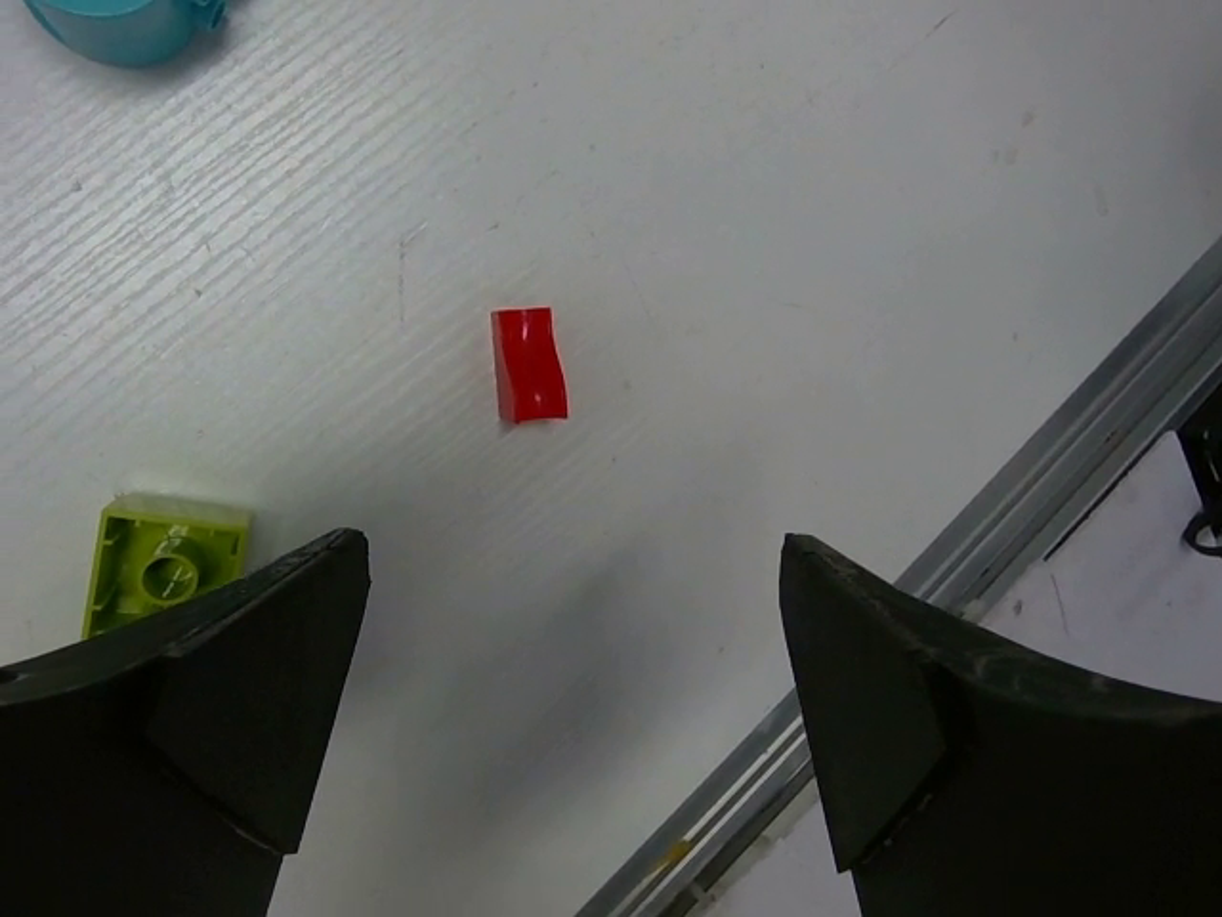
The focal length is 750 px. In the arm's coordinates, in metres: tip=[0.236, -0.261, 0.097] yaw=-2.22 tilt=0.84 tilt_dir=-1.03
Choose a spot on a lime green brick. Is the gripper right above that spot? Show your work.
Lime green brick: at (167, 549)
Where the gripper would land: (474, 490)
Gap right in the image ≈ -0.080 m
Gap up in the image ≈ -0.007 m
Image right, in the arm's axes = (cos(yaw), sin(yaw)) = (cos(-2.22), sin(-2.22)) = (-0.605, -0.797)
Image up, in the arm's axes = (-sin(yaw), cos(yaw)) = (0.797, -0.605)
Move = gap right × image right + gap up × image up = -0.080 × (-0.605, -0.797) + (-0.007) × (0.797, -0.605) = (0.043, 0.068) m
New position = tip + move = (0.236, -0.261) + (0.043, 0.068) = (0.279, -0.193) m
Distance to move = √(0.043² + 0.068²) = 0.080 m
Lined up (within 0.02 m)? 0.080 ≥ 0.02, so no
